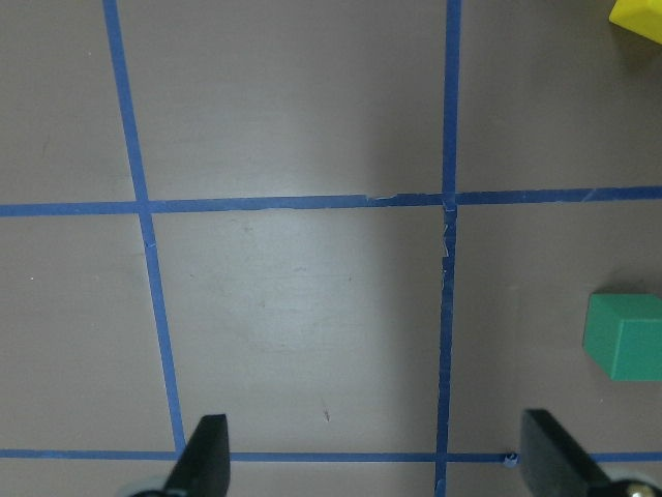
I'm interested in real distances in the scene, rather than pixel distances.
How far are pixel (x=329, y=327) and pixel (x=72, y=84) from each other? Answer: 10.7 inches.
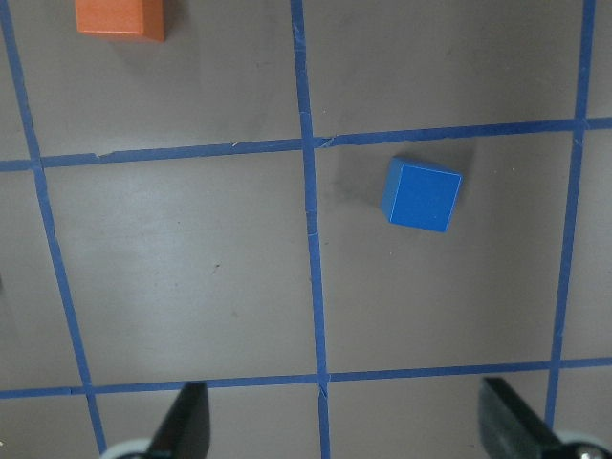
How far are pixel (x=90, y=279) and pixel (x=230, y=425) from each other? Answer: 8.3 inches.
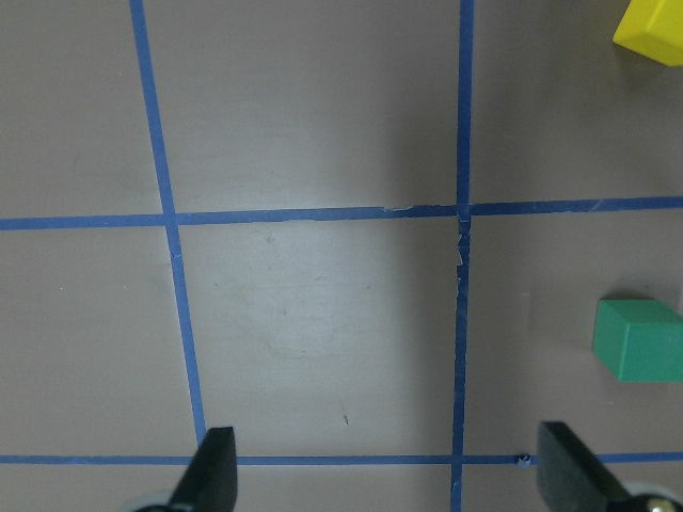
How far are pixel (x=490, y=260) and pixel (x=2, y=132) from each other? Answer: 16.0 inches.
